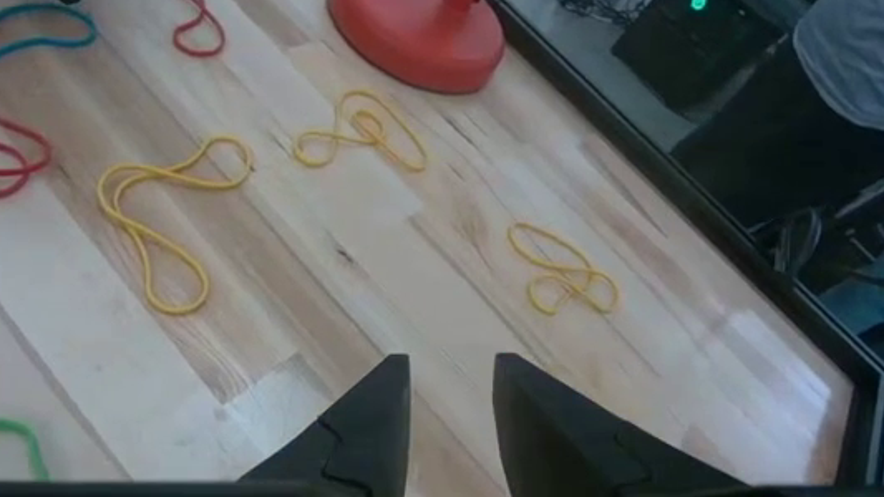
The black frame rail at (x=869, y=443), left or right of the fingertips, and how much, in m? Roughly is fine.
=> 0.32 right
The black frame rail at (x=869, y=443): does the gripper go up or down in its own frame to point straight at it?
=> down
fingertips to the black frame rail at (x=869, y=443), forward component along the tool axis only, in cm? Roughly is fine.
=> 22
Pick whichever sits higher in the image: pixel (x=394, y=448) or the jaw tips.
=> the jaw tips
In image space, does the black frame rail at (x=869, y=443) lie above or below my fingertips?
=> below
